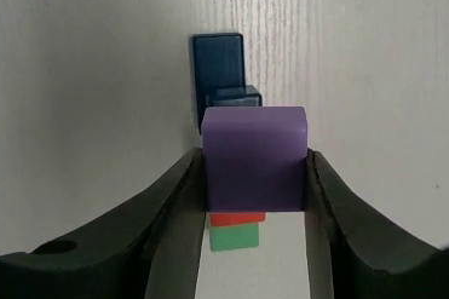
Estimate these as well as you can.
Does a 5 cm opening suffice to grasp the purple block @ (254, 145) across its width? (yes/no) Answer: yes
Checking: how far is the green block @ (232, 236) from my camera right now? Tell me briefly. Answer: 28.9 cm from the camera.
Give me the depth of the purple block @ (254, 145). Tell me briefly. Answer: 13.7 cm.
dist the green block @ (232, 236) to the blue block @ (217, 52)? Tell me briefly. Answer: 11.2 cm or so.
